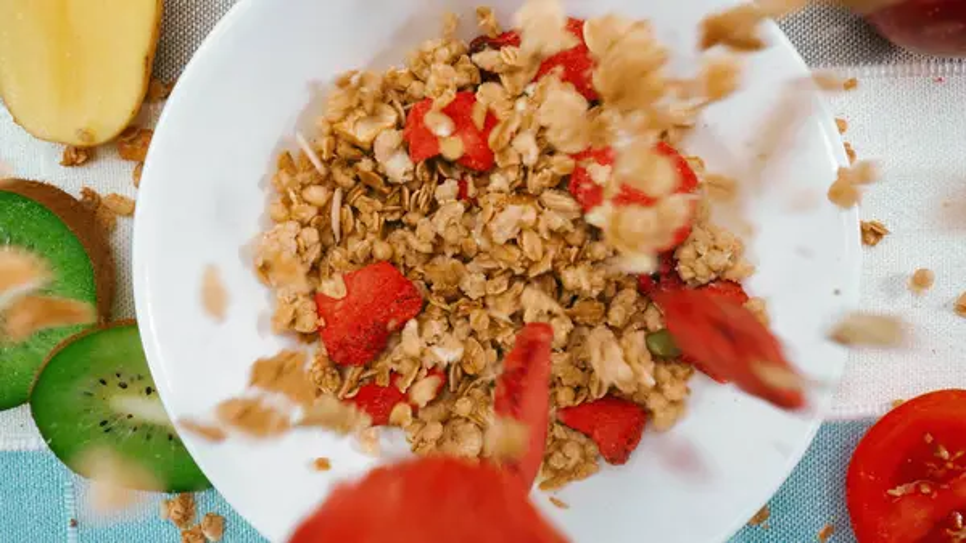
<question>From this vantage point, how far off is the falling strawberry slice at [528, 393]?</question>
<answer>Approximately 32.3 centimeters.</answer>
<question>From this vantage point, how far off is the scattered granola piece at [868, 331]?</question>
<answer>Approximately 35.1 centimeters.</answer>
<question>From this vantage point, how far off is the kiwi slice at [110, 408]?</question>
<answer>Approximately 36.9 centimeters.</answer>
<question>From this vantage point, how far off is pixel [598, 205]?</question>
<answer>Approximately 32.2 centimeters.</answer>
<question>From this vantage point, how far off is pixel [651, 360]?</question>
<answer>Approximately 32.7 centimeters.</answer>
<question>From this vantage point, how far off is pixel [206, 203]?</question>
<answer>Approximately 32.4 centimeters.</answer>
